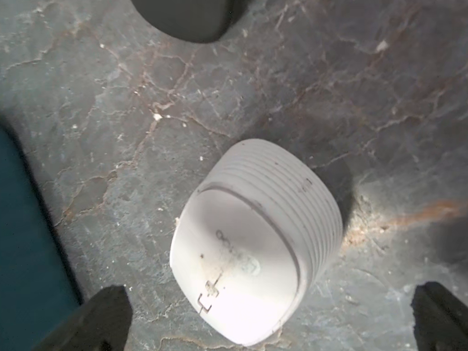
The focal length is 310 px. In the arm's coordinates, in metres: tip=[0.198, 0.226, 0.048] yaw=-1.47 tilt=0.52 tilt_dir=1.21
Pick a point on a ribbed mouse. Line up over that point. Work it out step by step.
Ribbed mouse: at (255, 250)
Going straight down, the gripper lands at: (289, 285)
Error right in the picture: about -0.011 m
Error up in the picture: about 0.011 m
Picture right, in the arm's axes = (cos(yaw), sin(yaw)) = (cos(-1.47), sin(-1.47)) = (0.101, -0.995)
Picture up, in the arm's axes = (-sin(yaw), cos(yaw)) = (0.995, 0.101)
Move = error right * picture right + error up * picture up = -0.011 * (0.101, -0.995) + 0.011 * (0.995, 0.101) = (0.010, 0.012) m
New position = tip + move = (0.198, 0.226) + (0.010, 0.012) = (0.208, 0.238) m
Distance to move = sqrt(0.010^2 + 0.012^2) = 0.016 m
Lined up to begin with (within 0.02 m)? 0.016 < 0.02, so yes
